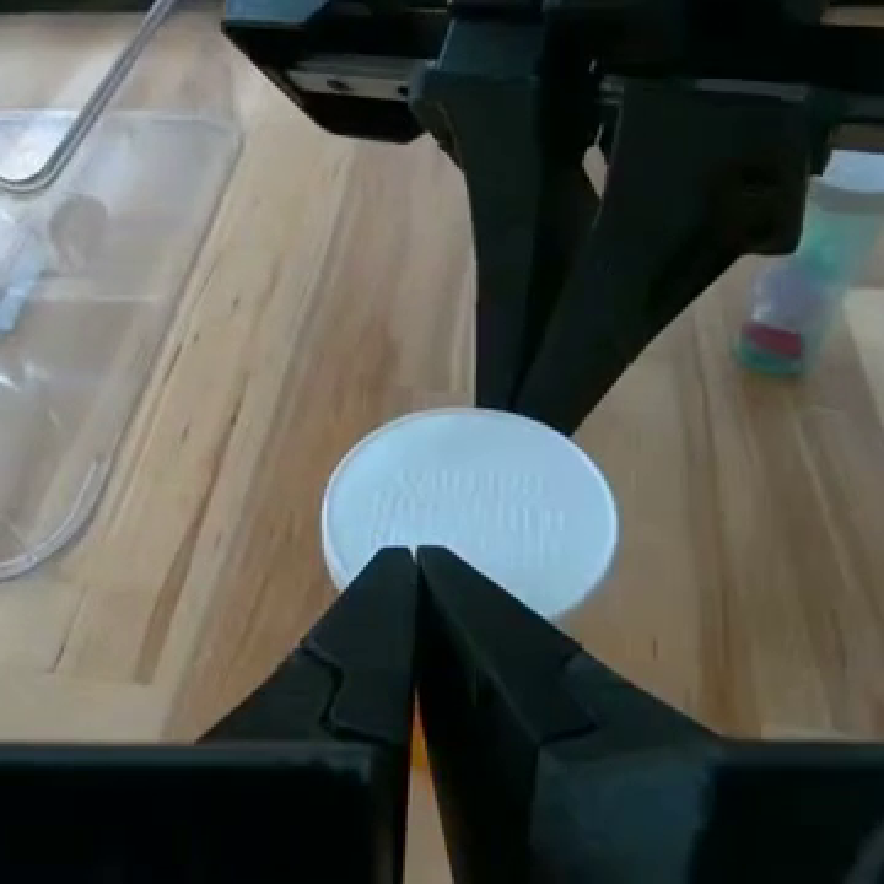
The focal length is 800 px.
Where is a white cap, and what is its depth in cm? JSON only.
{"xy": [465, 480], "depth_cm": 12.1}
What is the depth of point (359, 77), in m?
0.19
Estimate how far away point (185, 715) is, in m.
0.18
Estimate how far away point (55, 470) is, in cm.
22.6
